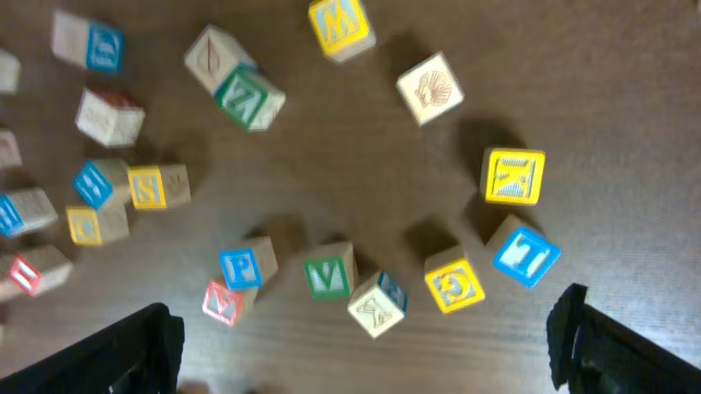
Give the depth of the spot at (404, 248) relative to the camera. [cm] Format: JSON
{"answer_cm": 27.0}
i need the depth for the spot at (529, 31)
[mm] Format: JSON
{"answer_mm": 225}
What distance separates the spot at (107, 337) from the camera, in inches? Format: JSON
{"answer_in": 2.8}
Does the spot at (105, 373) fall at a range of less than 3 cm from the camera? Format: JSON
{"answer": false}
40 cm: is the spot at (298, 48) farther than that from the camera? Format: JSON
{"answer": false}
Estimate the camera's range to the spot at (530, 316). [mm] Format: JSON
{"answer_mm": 258}
